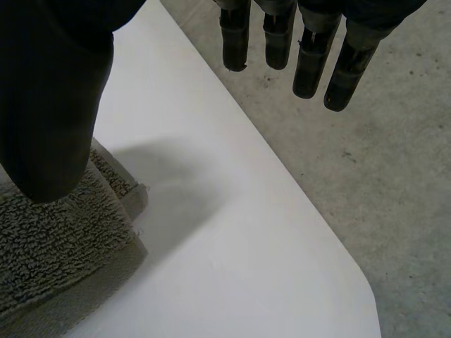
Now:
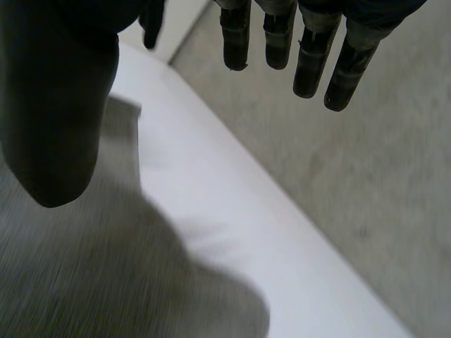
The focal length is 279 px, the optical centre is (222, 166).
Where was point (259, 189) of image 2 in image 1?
[145, 15]
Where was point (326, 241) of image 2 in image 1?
[227, 91]
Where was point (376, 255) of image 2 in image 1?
[276, 105]
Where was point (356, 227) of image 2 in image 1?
[260, 75]
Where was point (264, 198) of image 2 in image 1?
[149, 25]
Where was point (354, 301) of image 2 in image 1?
[241, 141]
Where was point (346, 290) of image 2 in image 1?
[234, 131]
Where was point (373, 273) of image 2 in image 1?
[271, 125]
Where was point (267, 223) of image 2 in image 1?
[141, 43]
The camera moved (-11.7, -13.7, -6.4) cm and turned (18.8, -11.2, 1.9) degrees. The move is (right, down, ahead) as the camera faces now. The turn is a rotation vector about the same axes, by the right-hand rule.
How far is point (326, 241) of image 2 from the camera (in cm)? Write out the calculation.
In image 1: (227, 91)
Lens distortion: small
With the camera's turn undone = (227, 91) rotated by (-18.8, 11.2, -1.9) degrees = (281, 183)
Shift in y = 183 - 241 = -58 px
Pixels from centre = 183 - 166 = 17 px
Depth = (focal length * move down - pixels from centre * move ahead) / shift = (279 * (-13.7) - 17 * (-6.4)) / (-58) = (-3822.3 - (-108.8)) / (-58) = -3713.5 / (-58) = 64.0 cm
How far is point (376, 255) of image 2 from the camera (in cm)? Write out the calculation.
In image 1: (276, 105)
Lens distortion: small
With the camera's turn undone = (276, 105) rotated by (-18.8, 11.2, -1.9) degrees = (334, 194)
Shift in y = 194 - 255 = -61 px
Pixels from centre = 194 - 166 = 28 px
Depth = (focal length * move down - pixels from centre * move ahead) / shift = (279 * (-13.7) - 28 * (-6.4)) / (-61) = (-3822.3 - (-179.2)) / (-61) = -3643.1 / (-61) = 59.7 cm
